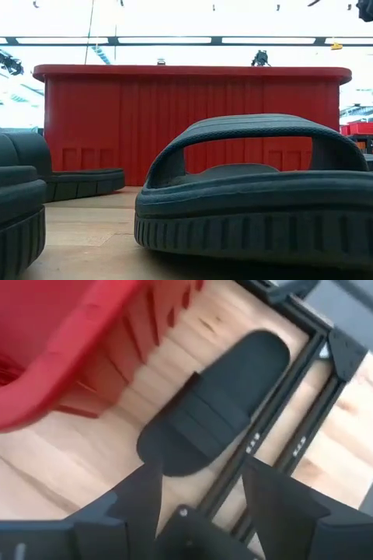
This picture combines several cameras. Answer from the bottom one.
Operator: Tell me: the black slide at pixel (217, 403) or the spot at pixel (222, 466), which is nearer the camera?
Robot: The black slide at pixel (217, 403)
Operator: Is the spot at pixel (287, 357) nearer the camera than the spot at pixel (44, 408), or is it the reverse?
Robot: The spot at pixel (44, 408)
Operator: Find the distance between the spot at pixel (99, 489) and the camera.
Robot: About 31.4 centimeters
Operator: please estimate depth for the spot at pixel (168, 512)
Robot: About 31.9 centimeters
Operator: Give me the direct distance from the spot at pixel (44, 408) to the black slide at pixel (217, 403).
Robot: About 18.3 centimeters
